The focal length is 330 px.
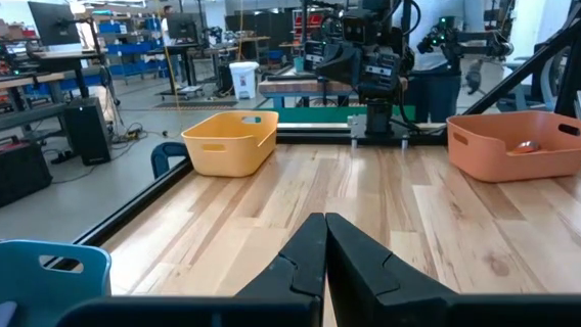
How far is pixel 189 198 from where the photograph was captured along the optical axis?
21.22 inches

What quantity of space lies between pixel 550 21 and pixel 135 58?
540.1 centimetres

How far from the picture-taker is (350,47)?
1.787ft

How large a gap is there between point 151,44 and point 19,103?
211.7cm

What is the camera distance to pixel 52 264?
30.6 centimetres

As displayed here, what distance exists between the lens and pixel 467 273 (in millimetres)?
336

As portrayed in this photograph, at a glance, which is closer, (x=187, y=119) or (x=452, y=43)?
(x=452, y=43)

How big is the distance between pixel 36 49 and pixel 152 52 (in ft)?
5.173

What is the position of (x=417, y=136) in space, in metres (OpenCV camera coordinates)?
(0.274, -0.058, 0.708)

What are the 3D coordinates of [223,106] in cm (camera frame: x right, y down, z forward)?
(-99.2, -84.0, 495.4)

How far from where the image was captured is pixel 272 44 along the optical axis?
5.110m

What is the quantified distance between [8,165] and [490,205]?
3156 mm

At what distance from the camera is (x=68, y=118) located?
10.437ft

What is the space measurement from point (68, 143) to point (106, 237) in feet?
12.631

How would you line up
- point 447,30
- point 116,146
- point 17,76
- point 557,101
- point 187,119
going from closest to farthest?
point 557,101 < point 447,30 < point 17,76 < point 116,146 < point 187,119

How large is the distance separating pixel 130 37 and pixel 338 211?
5.215 meters

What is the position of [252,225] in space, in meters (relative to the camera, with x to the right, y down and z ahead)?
(-0.052, 0.085, 0.452)

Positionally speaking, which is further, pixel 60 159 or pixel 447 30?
pixel 60 159

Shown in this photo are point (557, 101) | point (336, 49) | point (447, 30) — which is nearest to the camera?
point (336, 49)

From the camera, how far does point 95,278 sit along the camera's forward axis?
28.2cm

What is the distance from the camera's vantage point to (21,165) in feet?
8.505

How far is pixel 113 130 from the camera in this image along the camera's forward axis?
13.078 ft
